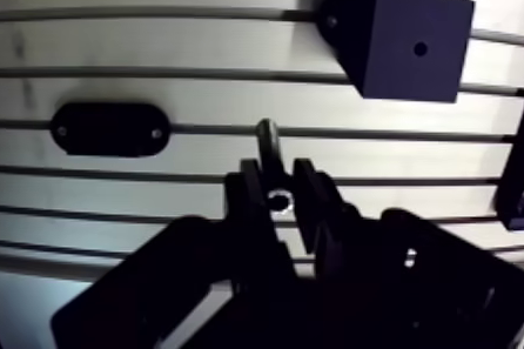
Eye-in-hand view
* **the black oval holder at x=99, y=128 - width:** 4.4 centimetres
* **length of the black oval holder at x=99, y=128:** 10.4 centimetres
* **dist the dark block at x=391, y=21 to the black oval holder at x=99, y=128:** 24.0 centimetres
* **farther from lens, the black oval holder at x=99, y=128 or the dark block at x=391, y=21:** The black oval holder
